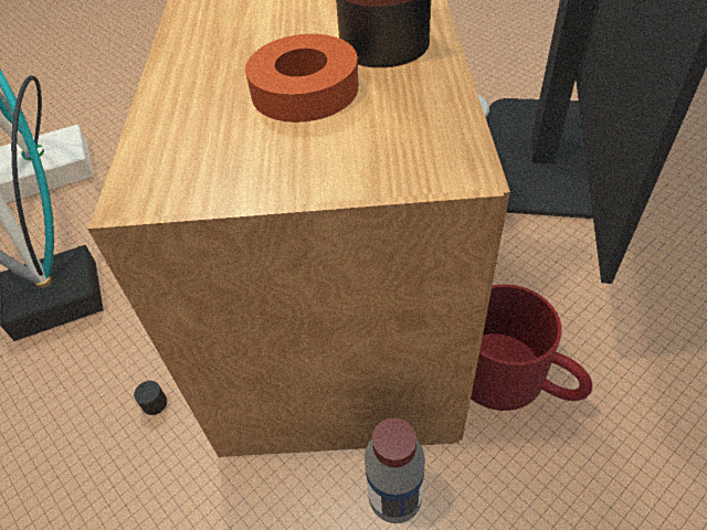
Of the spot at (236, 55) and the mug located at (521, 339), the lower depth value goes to the spot at (236, 55).
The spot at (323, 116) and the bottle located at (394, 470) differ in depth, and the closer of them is the spot at (323, 116).
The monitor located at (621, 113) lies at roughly 45 cm from the camera.
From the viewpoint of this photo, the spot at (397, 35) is 36 cm away.
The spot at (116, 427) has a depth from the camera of 54 cm.
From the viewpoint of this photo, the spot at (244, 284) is 33 cm away.
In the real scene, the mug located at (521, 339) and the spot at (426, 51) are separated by 30 cm, point to point.
